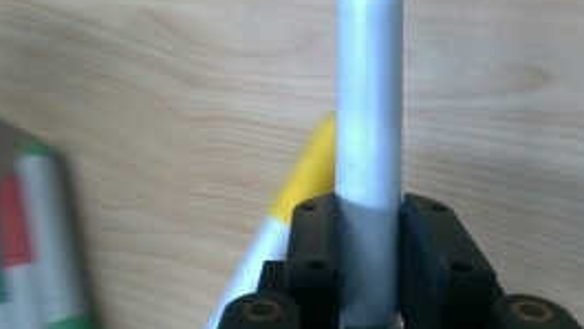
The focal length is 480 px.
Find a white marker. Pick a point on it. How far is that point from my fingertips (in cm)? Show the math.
Where the fingertips would meet: at (358, 243), depth ≈ 11.2 cm
White marker: at (369, 155), depth ≈ 10.0 cm
Ahead = object depth - fingertip depth = 10.0 - 11.2 = -1.2 cm
Right of the fingertips ≈ 0.1 cm
Down from the fingertips ≈ -1.9 cm
Distance = √(ahead² + right² + down²) = √((-1.2)² + 0.1² + (-1.9)²) = 2.2 cm
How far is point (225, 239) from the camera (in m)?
0.201
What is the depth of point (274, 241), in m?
0.177
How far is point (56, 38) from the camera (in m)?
0.256
